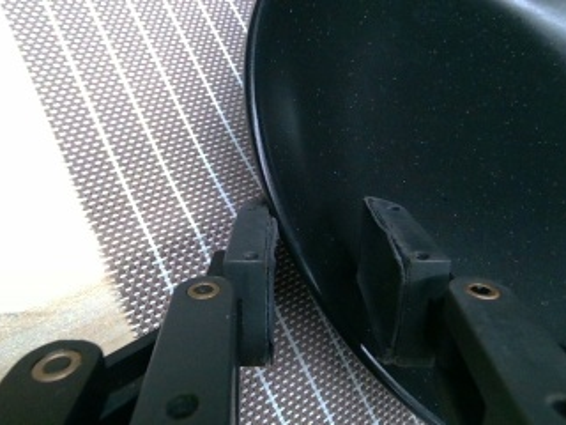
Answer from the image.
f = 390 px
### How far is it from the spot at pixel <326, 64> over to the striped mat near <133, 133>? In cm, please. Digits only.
7.2

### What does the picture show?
A black gripper has its fingers on either side of the rim of a dark, speckled round pan or dish on a striped woven mat.

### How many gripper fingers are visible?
Two gripper fingers.

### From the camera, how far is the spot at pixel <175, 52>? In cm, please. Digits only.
13.4

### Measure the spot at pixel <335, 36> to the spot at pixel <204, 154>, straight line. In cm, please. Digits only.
7.0

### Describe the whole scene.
A dark, speckled pan or dish with a smooth curved rim fills the right side of the view. It rests on a woven mat with pale stripes, and a pale surface shows at the left edge. Two black gripper fingers reach in from the bottom, one on either side of the rim.

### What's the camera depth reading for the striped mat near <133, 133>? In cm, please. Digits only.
11.8

